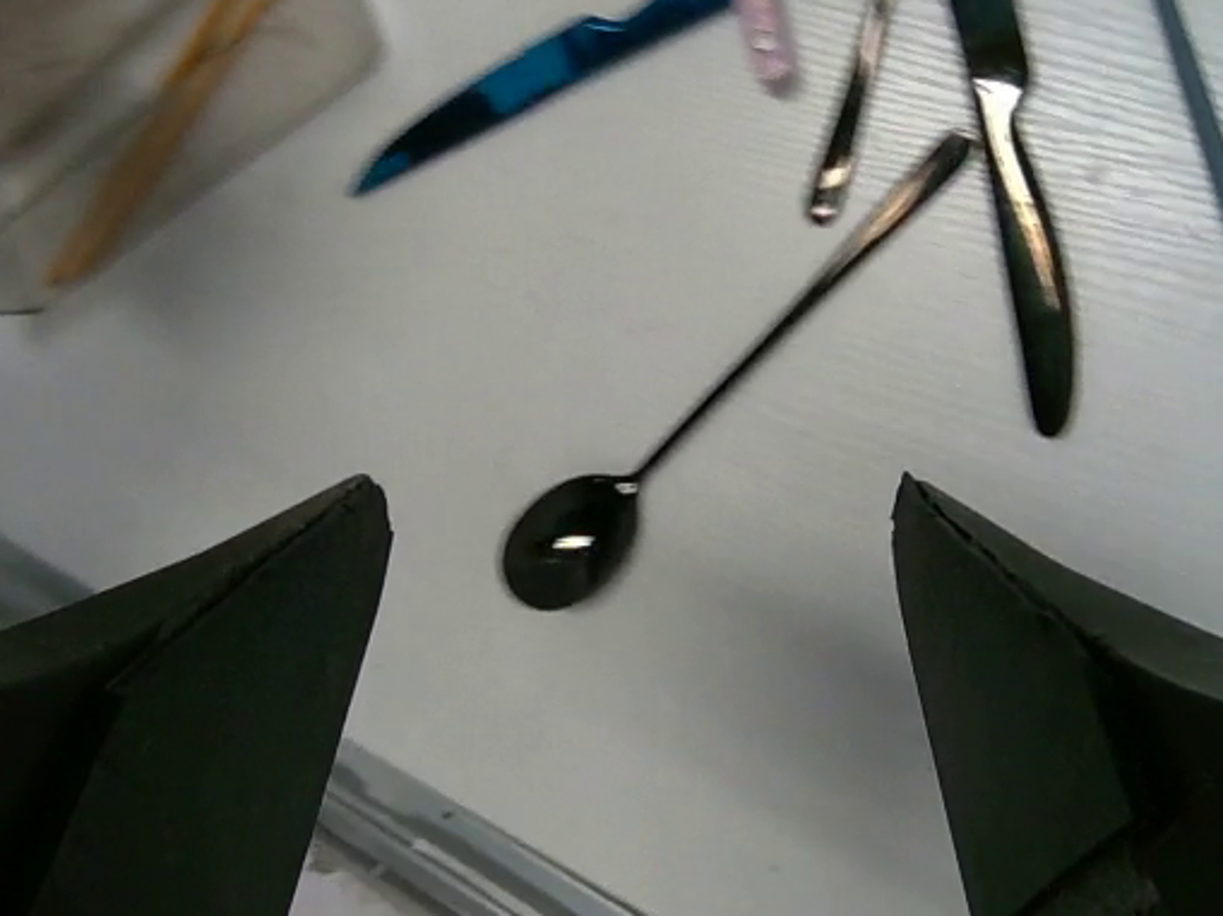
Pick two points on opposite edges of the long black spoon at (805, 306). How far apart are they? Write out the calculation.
Actual size ≈ 20.6 cm
Edge pixels: (516, 596), (970, 142)
Size in pixels = sqrt((970 - 516)^2 + (596 - 142)^2) = 642 px
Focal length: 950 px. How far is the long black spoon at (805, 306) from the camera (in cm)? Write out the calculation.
Depth = focal length * actual size / size in pixels = 950 * 20.6 / 642 = 30.5 cm
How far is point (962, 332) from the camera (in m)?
0.284
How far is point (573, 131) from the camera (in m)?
0.327
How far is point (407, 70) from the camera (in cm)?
35.0
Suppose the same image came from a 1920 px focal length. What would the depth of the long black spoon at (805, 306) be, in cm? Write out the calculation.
Depth = focal length * actual size / size in pixels = 1920 * 20.6 / 642 = 61.6 cm
